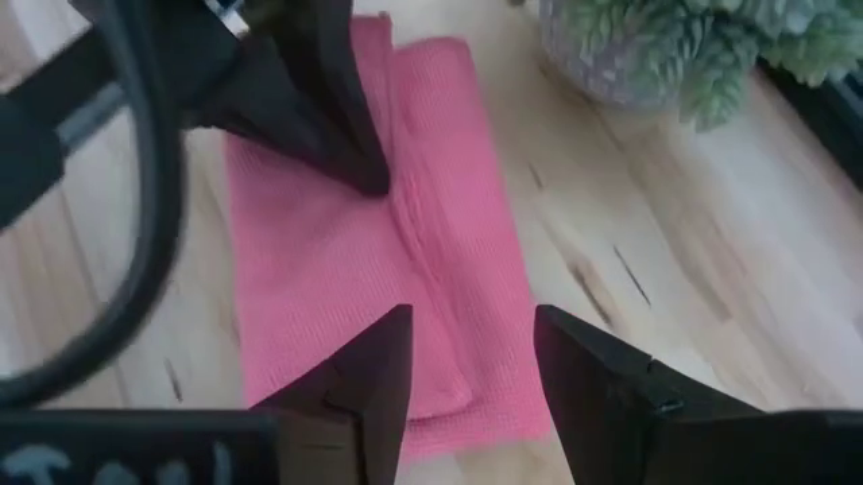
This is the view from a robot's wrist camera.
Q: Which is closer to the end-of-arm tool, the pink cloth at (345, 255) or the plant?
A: Closest is the pink cloth.
